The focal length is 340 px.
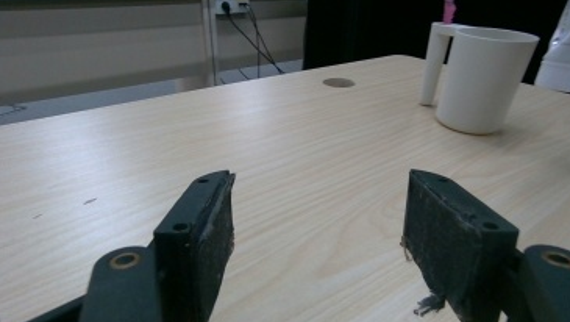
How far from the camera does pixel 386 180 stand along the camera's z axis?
28.1 cm

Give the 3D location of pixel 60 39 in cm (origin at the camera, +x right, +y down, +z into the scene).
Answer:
(-85.0, -45.7, 131.0)

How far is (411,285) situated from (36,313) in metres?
0.195

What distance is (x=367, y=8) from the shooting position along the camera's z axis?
4.315ft

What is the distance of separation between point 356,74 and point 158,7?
1204mm

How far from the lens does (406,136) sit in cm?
35.3

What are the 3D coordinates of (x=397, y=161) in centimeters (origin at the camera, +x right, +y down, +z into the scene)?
(10.3, 0.1, 30.7)

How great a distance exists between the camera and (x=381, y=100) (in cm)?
44.9

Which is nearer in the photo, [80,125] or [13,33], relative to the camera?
[80,125]

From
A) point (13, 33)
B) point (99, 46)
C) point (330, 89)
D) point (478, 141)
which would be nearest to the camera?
point (478, 141)

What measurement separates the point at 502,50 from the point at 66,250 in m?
0.381

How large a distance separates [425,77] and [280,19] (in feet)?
4.834

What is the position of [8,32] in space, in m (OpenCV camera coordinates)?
(-0.971, -0.453, 1.225)

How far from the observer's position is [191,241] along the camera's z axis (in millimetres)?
69

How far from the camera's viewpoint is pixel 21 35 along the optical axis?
1.244 m

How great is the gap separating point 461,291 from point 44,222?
252mm

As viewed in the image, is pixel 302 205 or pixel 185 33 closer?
pixel 302 205

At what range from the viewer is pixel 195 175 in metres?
0.280

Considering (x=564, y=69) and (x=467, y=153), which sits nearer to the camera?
(x=564, y=69)

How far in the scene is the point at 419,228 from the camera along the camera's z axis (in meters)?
0.093

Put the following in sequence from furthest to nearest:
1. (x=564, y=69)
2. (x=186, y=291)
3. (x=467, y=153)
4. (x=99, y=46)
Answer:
(x=99, y=46), (x=467, y=153), (x=564, y=69), (x=186, y=291)

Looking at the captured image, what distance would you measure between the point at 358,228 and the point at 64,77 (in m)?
1.517

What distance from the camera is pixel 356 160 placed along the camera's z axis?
30.9 centimetres
